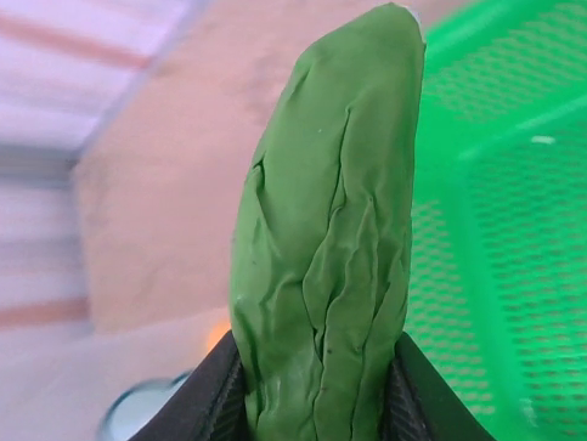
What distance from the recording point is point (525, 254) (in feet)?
0.940

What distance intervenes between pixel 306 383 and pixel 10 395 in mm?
773

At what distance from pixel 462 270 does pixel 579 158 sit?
0.316 ft

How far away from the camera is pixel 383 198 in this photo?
0.256ft

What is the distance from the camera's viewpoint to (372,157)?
76 mm

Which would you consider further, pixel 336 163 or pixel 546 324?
pixel 546 324

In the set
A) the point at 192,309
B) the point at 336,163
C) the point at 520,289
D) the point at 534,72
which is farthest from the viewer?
the point at 192,309

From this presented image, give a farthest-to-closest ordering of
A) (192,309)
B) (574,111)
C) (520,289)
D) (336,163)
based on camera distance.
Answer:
(192,309) > (520,289) > (574,111) > (336,163)

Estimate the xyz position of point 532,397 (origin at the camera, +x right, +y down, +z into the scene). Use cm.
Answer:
(14.3, 10.6, 28.5)

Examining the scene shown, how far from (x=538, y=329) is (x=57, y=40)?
0.617 metres

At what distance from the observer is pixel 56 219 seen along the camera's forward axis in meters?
0.834

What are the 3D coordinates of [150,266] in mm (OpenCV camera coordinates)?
(-184, 59, 625)

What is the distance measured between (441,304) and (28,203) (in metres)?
0.747

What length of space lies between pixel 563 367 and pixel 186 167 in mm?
431

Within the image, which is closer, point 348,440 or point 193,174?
point 348,440

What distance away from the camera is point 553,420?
0.278 m

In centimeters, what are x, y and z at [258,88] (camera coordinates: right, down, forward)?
(-3.5, -13.3, 47.4)

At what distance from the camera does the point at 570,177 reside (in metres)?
0.268

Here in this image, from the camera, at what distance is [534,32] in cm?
21.4

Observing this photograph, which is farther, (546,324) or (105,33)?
(105,33)

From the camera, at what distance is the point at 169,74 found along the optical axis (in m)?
0.599

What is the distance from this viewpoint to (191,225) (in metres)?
0.557
